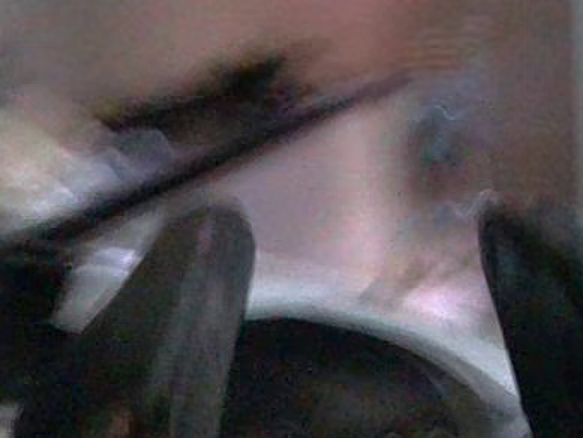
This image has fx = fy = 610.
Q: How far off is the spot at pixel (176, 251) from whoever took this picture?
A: Maybe 8.1 cm.
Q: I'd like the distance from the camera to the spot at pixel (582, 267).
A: About 7.1 cm.
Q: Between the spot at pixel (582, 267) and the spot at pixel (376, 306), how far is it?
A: roughly 28.2 cm
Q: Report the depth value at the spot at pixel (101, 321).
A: The camera is 7.2 cm from the spot at pixel (101, 321).
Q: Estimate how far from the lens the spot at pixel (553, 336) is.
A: Approximately 7.6 cm.
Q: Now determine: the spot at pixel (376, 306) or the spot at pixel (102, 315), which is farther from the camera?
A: the spot at pixel (376, 306)
